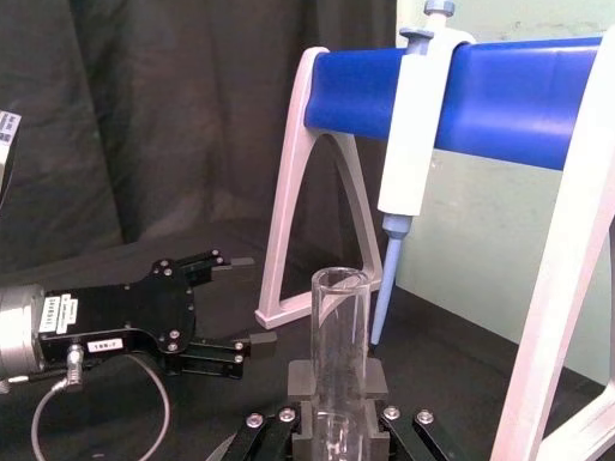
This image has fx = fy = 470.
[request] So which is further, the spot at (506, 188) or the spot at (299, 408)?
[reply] spot at (506, 188)
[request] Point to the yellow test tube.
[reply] Not in the image.
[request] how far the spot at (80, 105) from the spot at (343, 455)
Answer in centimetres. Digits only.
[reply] 64.5
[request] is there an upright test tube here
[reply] Yes.
